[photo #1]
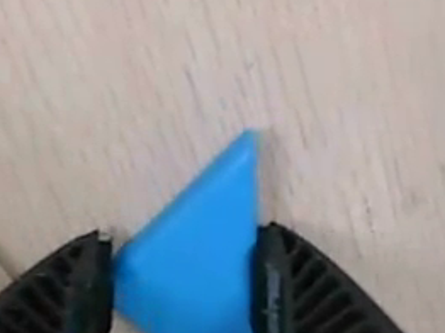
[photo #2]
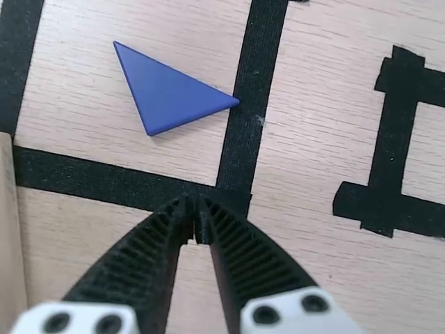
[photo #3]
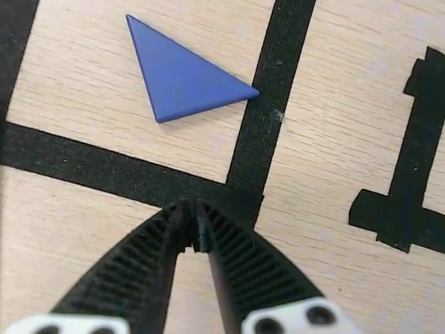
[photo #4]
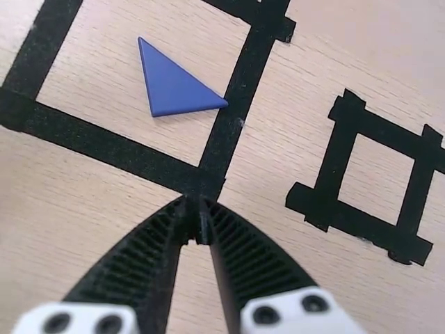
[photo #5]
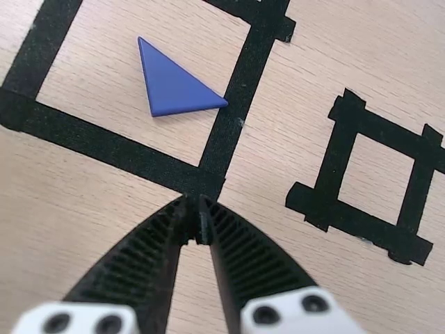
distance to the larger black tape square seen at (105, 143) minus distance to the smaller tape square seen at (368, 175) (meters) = -0.037
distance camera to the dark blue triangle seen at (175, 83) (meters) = 0.189
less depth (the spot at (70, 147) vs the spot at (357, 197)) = spot at (70, 147)
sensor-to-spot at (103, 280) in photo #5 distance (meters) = 0.087
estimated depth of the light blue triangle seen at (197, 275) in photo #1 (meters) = 0.121
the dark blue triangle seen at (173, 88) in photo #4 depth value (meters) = 0.189
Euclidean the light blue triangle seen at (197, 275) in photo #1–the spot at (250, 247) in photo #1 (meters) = 0.009
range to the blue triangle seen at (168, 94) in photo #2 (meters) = 0.151
